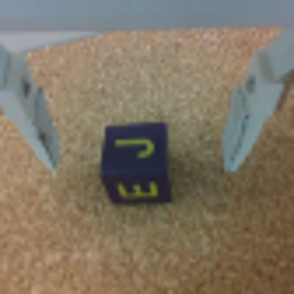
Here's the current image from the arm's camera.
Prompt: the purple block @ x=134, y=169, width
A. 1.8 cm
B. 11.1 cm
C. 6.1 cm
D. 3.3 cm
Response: D. 3.3 cm

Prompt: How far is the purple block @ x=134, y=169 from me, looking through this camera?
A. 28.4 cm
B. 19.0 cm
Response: B. 19.0 cm

